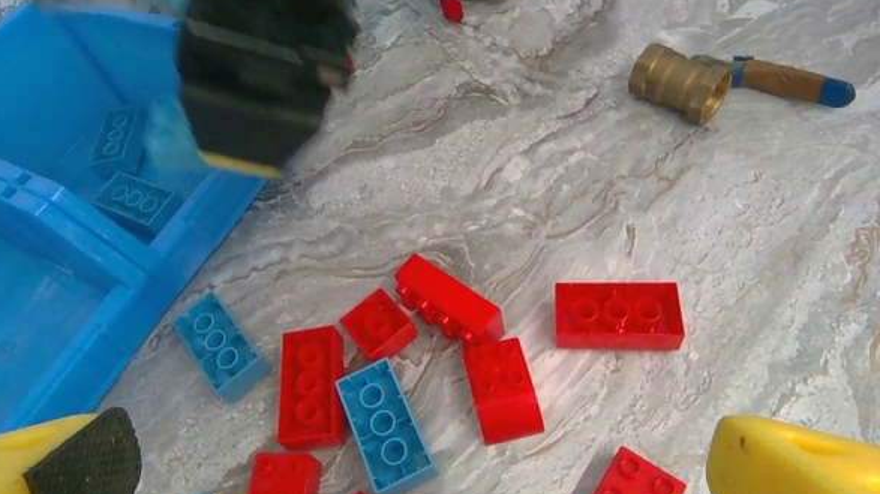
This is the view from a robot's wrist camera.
Estimate the straight-line distance from the gripper tips to the blue brick at (398, 460). Reply in plain English. Estimated at 8.5 in.
What depth would a depth sensor at the camera report for the blue tray at (42, 295)? Reply in plain English. Its depth is about 16.8 in.
Camera distance of the brass fitting at (667, 78)? Reply in plain English. The camera is 15.4 in from the brass fitting at (667, 78).
left/right distance from the fingertips to the blue tray at (42, 295)
Reply in plain English. Around 10.7 in to the left.
